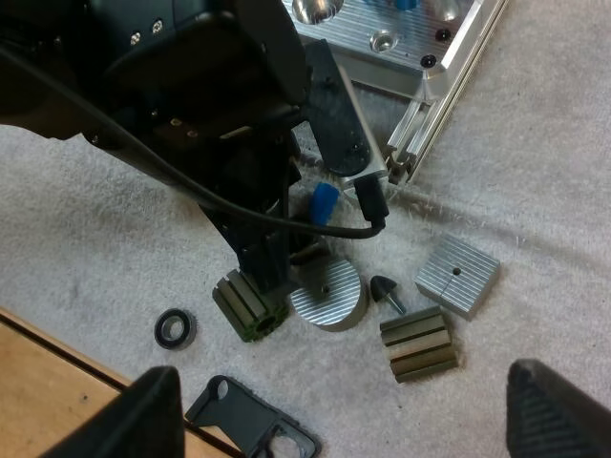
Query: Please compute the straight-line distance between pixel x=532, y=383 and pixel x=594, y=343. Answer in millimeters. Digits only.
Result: 302
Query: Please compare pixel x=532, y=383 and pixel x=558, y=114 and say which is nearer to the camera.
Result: pixel x=532, y=383
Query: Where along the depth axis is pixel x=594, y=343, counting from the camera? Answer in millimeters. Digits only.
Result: 364
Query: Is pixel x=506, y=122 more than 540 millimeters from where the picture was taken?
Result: no
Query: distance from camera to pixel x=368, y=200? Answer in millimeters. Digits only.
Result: 275
